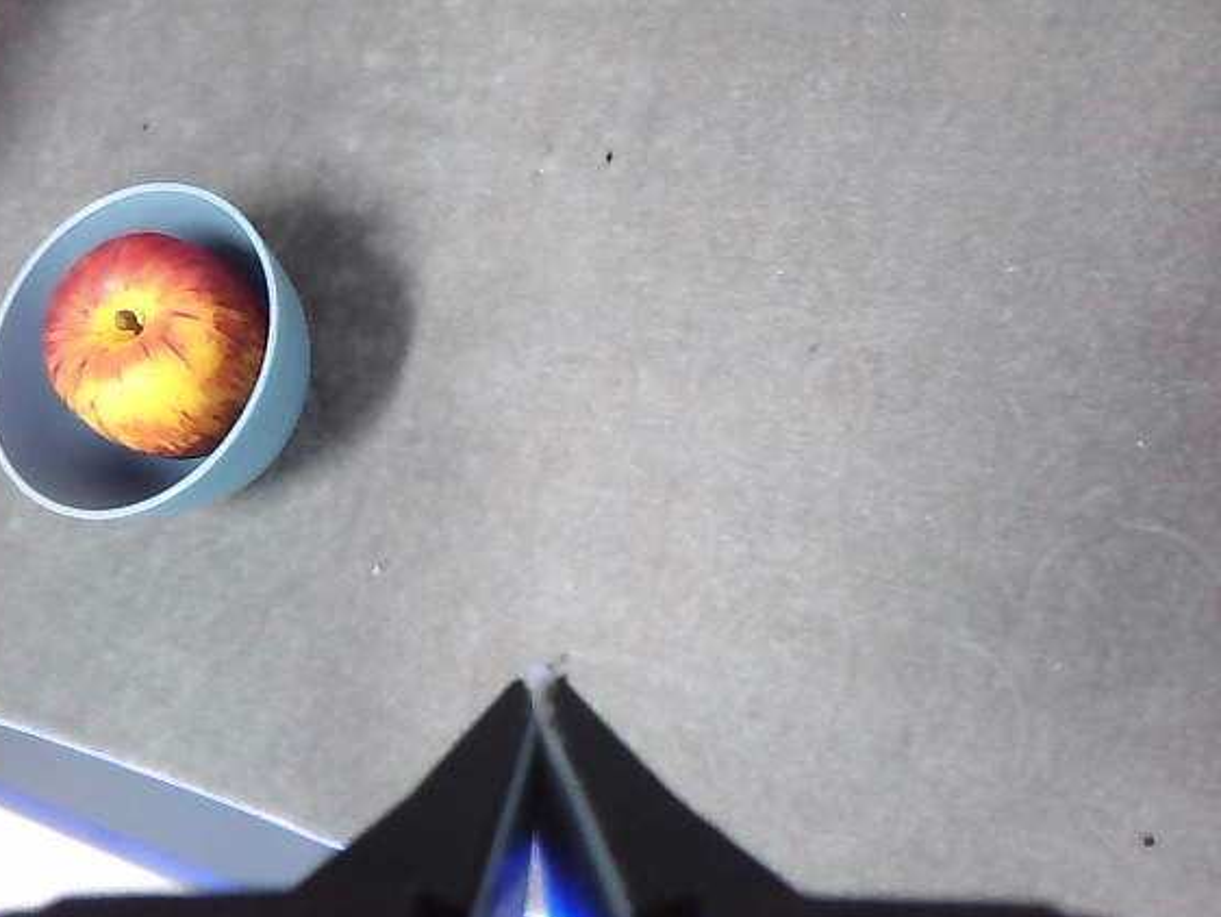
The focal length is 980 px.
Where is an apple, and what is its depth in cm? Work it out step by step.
Position in the image: (150, 327)
Endpoints: (107, 438), (196, 247)
Apparent size = √((196 − 107)² + (438 − 247)²) = 211 px
Physical size ≈ 7.1 cm
Distance = focal length × physical size ÷ apparent size = 980 × 7.1 ÷ 211 = 33.0 cm
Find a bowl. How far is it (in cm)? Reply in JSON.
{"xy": [74, 472], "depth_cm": 35.1}
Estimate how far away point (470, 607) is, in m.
0.34
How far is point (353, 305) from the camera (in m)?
0.38
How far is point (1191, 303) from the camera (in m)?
0.28
